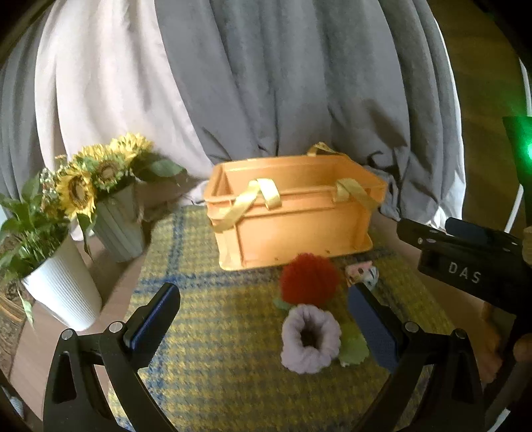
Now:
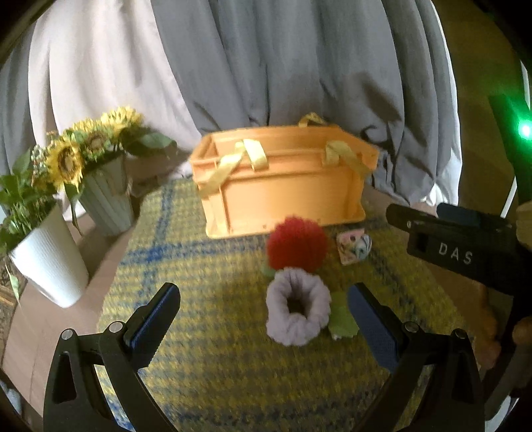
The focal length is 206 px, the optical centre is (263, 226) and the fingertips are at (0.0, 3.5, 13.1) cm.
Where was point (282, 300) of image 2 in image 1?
[296, 335]
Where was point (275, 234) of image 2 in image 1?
[289, 272]
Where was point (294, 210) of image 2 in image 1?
[304, 243]
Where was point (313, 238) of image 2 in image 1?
[324, 275]
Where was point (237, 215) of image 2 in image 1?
[250, 249]
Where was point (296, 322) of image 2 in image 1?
[309, 355]
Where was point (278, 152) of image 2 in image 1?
[291, 190]
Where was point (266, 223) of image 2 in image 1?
[278, 255]
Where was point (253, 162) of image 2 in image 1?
[267, 201]
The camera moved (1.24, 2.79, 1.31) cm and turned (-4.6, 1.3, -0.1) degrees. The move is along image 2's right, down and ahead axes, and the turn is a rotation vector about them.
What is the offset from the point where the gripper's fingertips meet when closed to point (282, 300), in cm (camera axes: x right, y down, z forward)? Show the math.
Match in image 1: (296, 335)
Lens distortion: too large to triangulate
Depth ≈ 18.8 cm
Right of the camera ≈ 1.8 cm
Down from the camera ≈ 7.1 cm
From the fingertips = (right, down, depth) - fingertips = (1.8, 7.1, 18.8) - (0.0, 3.5, 13.1) = (1.8, 3.6, 5.7) cm
Between the fingers? no
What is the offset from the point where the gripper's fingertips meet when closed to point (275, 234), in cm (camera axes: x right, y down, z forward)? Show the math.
Match in image 1: (289, 272)
Lens distortion: too large to triangulate
Depth ≈ 24.8 cm
Right of the camera = (x - centre x) * depth / focal length = (275 - 263) * 24.8 / 206 = 1.4 cm
Down from the camera = (y - centre y) * depth / focal length = (234 - 226) * 24.8 / 206 = 1.0 cm
From the fingertips = (right, down, depth) - fingertips = (1.4, 1.0, 24.8) - (0.0, 3.5, 13.1) = (1.4, -2.5, 11.7) cm
Between the fingers? no
